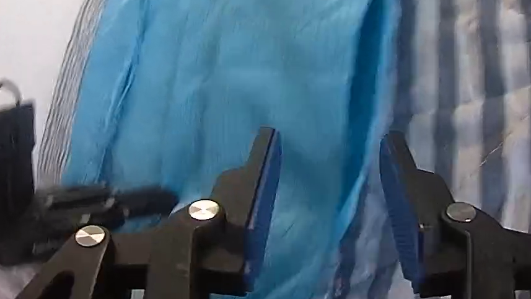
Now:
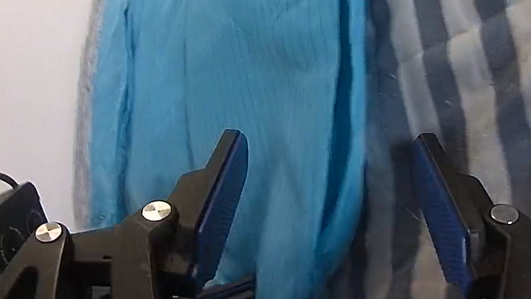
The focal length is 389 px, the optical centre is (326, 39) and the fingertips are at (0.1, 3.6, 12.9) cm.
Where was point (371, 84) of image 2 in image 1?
[385, 124]
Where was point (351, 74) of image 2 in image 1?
[371, 110]
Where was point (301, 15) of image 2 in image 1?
[334, 43]
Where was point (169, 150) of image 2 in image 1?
[179, 136]
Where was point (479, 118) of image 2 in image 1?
[467, 165]
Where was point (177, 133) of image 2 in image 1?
[191, 121]
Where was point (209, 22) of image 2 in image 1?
[245, 24]
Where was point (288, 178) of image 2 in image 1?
[298, 179]
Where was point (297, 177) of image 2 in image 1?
[307, 181]
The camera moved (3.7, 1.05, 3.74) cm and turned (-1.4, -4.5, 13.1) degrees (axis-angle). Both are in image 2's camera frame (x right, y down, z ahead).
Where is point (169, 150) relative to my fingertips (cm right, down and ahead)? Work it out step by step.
In image 1: (179, 136)
Lens distortion: large, but it mostly cancels out here
With the camera's turn undone = (179, 136) rotated by (1.4, 4.5, -13.1) degrees = (237, 150)
Disparity in x = 237 − 169 = 68 px
Pixels from centre = 237 − 326 = -89 px
Depth = (focal length × move right − pixels from centre × move ahead) ÷ disparity = (389 × 3.7 − (-89) × 3.74) ÷ 68 = (1439.3 − (-332.86)) ÷ 68 = 1772.16 ÷ 68 = 26.1 cm
Right of the camera ≈ -11.5 cm
Down from the camera ≈ 8.1 cm
From the fingertips = (right, down, depth) − fingertips = (-11.5, 8.1, 26.1) − (0.1, 3.6, 12.9) = (-11.6, 4.5, 13.2) cm
Would closing now pinch that exact spot? no
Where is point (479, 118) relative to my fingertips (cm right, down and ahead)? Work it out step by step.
In image 1: (467, 165)
Lens distortion: too large to triangulate
Estimated depth ≈ 11.7 cm
Right of the camera ≈ 4.9 cm
Down from the camera ≈ 2.5 cm
From the fingertips = (right, down, depth) − fingertips = (4.9, 2.5, 11.7) − (0.1, 3.6, 12.9) = (4.8, -1.1, -1.2) cm
Would closing now pinch that exact spot? maybe
